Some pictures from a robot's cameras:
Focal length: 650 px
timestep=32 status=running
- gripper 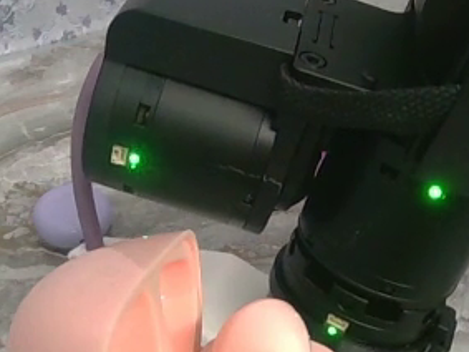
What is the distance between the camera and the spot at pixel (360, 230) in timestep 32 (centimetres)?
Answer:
19
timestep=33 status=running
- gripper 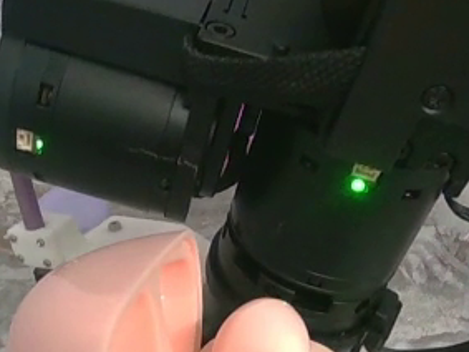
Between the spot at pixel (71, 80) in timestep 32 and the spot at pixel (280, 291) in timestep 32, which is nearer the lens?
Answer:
spot at pixel (280, 291) in timestep 32
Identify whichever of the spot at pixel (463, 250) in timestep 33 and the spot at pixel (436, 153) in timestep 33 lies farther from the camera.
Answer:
spot at pixel (463, 250) in timestep 33
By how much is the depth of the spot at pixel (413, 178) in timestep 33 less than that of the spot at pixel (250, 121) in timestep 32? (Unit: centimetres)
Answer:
3
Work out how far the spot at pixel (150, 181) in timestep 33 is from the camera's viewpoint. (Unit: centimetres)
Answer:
18
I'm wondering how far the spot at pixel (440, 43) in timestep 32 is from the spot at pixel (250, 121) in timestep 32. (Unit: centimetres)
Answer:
5
